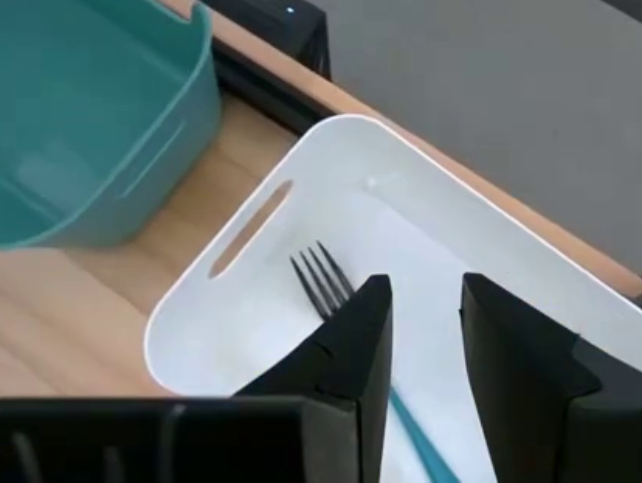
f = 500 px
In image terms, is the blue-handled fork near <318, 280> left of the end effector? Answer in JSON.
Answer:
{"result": true}
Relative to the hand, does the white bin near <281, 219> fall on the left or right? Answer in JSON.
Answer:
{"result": "left"}
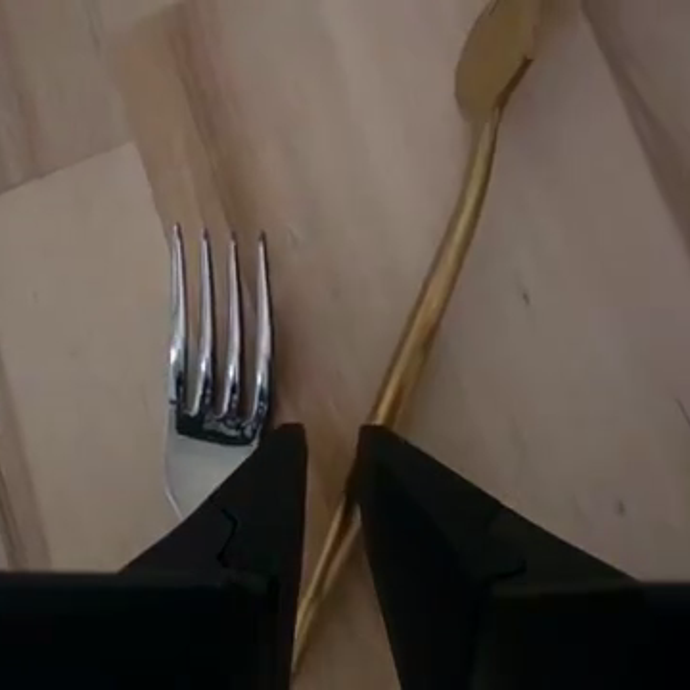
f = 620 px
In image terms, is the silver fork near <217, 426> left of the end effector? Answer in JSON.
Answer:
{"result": true}
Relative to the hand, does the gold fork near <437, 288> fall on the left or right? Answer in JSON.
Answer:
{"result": "right"}
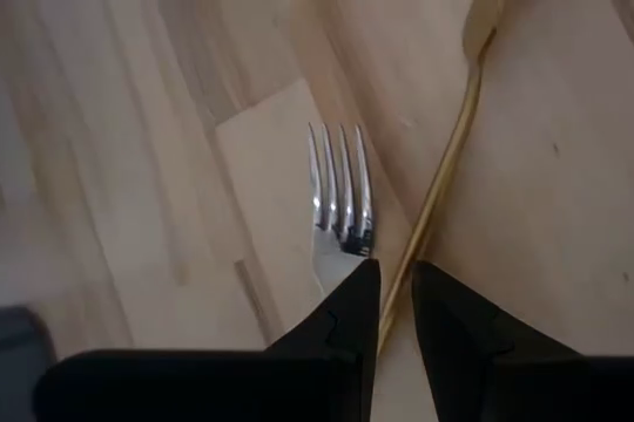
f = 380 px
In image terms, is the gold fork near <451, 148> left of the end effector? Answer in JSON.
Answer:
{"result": false}
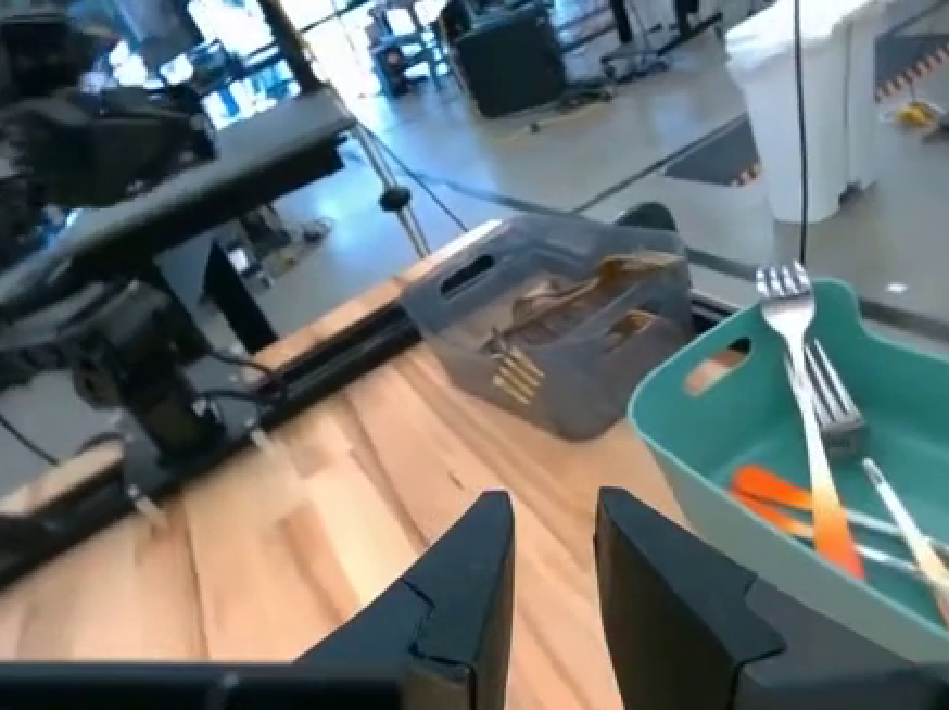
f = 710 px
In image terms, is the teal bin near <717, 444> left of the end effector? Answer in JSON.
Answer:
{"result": false}
